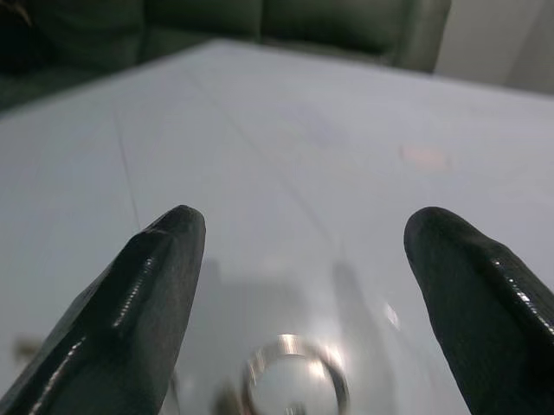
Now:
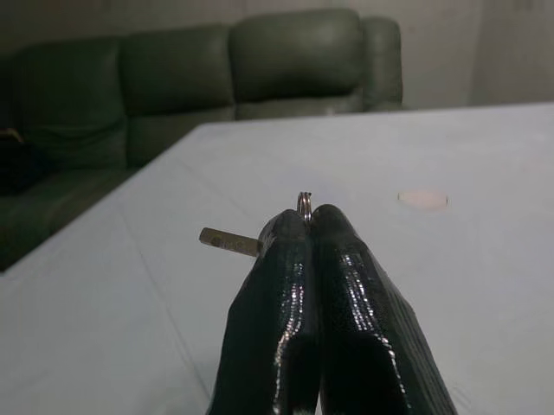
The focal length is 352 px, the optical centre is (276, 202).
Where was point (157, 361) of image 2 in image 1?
[100, 241]
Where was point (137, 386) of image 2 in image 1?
[72, 259]
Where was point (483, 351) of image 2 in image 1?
hidden
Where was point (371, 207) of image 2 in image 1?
[370, 154]
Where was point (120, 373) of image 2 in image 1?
[59, 244]
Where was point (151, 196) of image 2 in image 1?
[143, 94]
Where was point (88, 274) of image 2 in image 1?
[55, 148]
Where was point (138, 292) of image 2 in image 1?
[102, 176]
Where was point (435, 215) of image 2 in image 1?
[433, 176]
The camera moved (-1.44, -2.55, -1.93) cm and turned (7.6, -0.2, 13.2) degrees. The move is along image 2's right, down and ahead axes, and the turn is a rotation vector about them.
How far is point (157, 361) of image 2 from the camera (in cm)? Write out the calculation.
Match in image 1: (100, 241)
Lens distortion: small
With the camera's turn undone = (100, 241) rotated by (-7.6, 0.2, -13.2) degrees = (115, 329)
Disparity in x = 115 − 157 = -42 px
Pixels from centre = 115 − 276 = -161 px
Depth = (focal length × move right − pixels from centre × move ahead) ÷ disparity = (352 × (-1.44) − (-161) × (-1.93)) ÷ (-42) = (-506.88 − 310.73) ÷ (-42) = -817.61 ÷ (-42) = 19.5 cm
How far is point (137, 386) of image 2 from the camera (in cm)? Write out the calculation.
Match in image 1: (72, 259)
Lens distortion: small
With the camera's turn undone = (72, 259) rotated by (-7.6, 0.2, -13.2) degrees = (90, 355)
Disparity in x = 90 − 137 = -47 px
Pixels from centre = 90 − 276 = -186 px
Depth = (focal length × move right − pixels from centre × move ahead) ÷ disparity = (352 × (-1.44) − (-186) × (-1.93)) ÷ (-47) = (-506.88 − 358.98) ÷ (-47) = -865.86 ÷ (-47) = 18.4 cm
